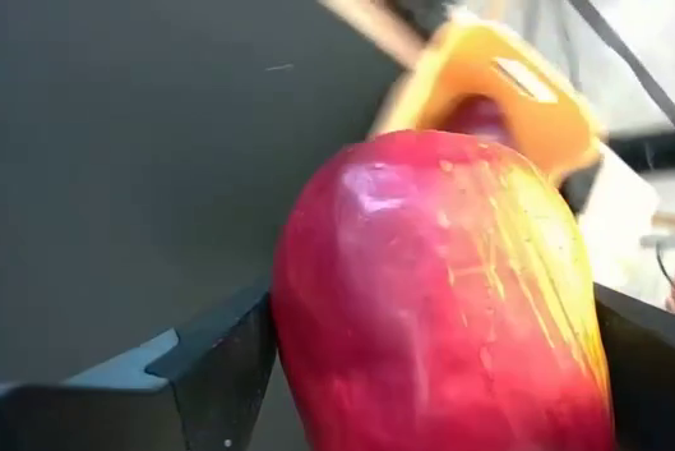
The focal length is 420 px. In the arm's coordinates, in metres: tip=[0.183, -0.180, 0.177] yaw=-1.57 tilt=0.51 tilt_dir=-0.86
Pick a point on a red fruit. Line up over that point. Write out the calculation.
Red fruit: at (434, 302)
Where the gripper would land: (434, 297)
Gap right in the picture: about -0.019 m
Gap up in the picture: about 0.007 m
Picture right, in the arm's axes = (cos(yaw), sin(yaw)) = (cos(-1.57), sin(-1.57)) = (0.001, -1.000)
Picture up, in the arm's axes = (-sin(yaw), cos(yaw)) = (1.000, 0.001)
Move = gap right * picture right + gap up * picture up = -0.019 * (0.001, -1.000) + 0.007 * (1.000, 0.001) = (0.007, 0.019) m
Target = tip + move = (0.183, -0.180) + (0.007, 0.019) = (0.190, -0.161) m
Length of the move = sqrt(0.007^2 + 0.019^2) = 0.02025 m
Lined up to begin with (within 0.02 m)? 0.02025 >= 0.02, so no
